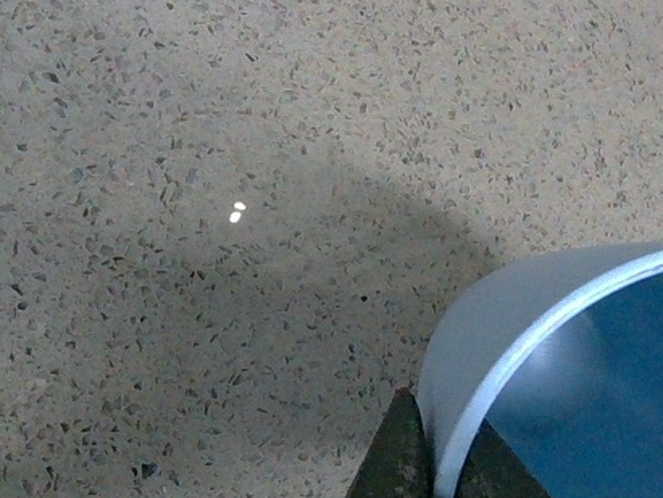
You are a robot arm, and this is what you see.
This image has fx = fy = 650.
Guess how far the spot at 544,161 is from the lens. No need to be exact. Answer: About 227 millimeters from the camera.
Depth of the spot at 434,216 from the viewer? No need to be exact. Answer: Somewhere near 206 millimeters.
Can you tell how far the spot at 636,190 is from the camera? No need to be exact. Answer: Close to 243 millimeters.
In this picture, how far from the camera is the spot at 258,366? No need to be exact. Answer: Maybe 176 millimeters.
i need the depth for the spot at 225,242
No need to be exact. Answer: Its depth is about 178 millimeters.
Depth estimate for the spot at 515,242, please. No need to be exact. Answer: The depth is 216 millimeters.
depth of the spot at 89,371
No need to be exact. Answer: Estimated at 160 millimeters.
